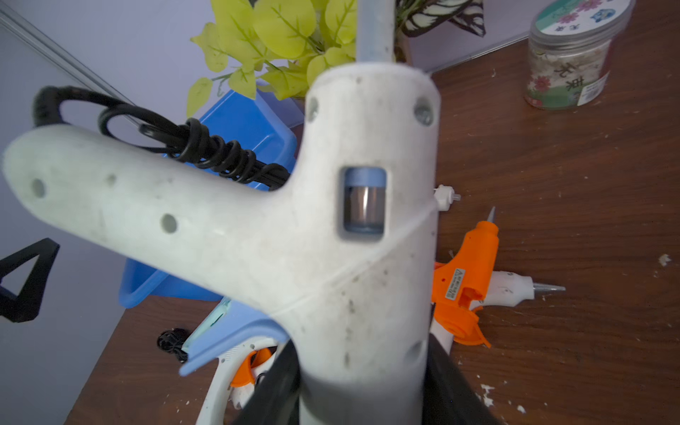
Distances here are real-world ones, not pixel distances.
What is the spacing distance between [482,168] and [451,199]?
0.063 meters

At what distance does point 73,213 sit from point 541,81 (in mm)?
420

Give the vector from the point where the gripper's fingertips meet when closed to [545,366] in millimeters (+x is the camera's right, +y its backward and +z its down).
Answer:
(157, -104, 68)

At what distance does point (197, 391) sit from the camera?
0.349 m

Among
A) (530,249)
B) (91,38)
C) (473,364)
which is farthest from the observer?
(91,38)

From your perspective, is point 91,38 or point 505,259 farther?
point 91,38

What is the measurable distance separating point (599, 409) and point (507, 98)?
1.143 ft

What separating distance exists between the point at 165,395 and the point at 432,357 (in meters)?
0.491

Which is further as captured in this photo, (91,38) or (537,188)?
(91,38)

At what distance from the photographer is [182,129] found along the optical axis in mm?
128

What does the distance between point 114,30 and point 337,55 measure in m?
0.622

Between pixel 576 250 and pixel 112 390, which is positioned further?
pixel 112 390

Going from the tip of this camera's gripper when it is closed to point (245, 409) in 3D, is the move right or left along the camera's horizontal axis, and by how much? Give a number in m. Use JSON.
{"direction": "left", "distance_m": 0.031}

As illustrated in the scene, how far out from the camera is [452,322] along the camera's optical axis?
0.195 metres

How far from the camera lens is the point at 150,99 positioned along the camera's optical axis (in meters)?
0.628

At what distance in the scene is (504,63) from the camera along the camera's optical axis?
39.0 cm

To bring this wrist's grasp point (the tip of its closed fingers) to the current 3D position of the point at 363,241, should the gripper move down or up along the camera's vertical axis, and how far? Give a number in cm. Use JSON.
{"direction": "up", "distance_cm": 4.5}

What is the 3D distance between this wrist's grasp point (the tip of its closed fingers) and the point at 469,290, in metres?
0.145

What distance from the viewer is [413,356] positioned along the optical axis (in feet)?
0.223

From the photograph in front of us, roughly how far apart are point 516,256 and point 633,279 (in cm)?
8.3

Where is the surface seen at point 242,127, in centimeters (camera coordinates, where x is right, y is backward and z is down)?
(-27.2, -58.9, -20.0)

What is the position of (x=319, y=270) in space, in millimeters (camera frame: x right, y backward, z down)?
(-8, -61, 14)

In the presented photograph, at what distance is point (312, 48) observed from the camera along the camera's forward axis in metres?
0.206

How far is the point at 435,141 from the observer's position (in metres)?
0.063

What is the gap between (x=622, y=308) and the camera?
0.194 meters

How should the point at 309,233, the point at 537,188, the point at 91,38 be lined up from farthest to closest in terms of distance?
the point at 91,38, the point at 537,188, the point at 309,233

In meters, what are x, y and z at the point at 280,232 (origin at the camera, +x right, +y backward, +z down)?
(-0.019, -0.063, 0.005)
